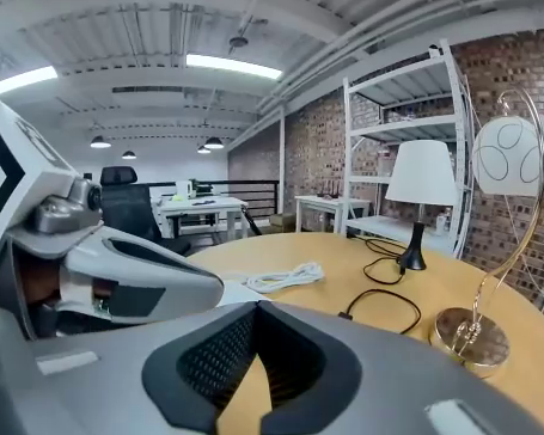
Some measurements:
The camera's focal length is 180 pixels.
Measured in 3D, the distance from the spot at pixel column 366, row 194 to the spot at pixel column 301, row 61 is 2.35 m.
Measured in 3D, the distance from the spot at pixel column 221, row 109 to the spot at pixel column 246, row 279 is 4.81 m.
Measured in 3D, the distance from the spot at pixel column 269, row 207 to the spot at pixel column 179, row 55 is 3.35 m.
The spot at pixel column 221, row 109 is farther from the camera than the spot at pixel column 301, row 61 by 1.67 m.
The spot at pixel column 269, row 207 sits 4.10 m from the camera.
The depth of the spot at pixel column 108, row 136 is 3.93 m.
From the camera, the spot at pixel column 179, row 55 is more distant than the spot at pixel column 246, row 279 by 1.57 m.
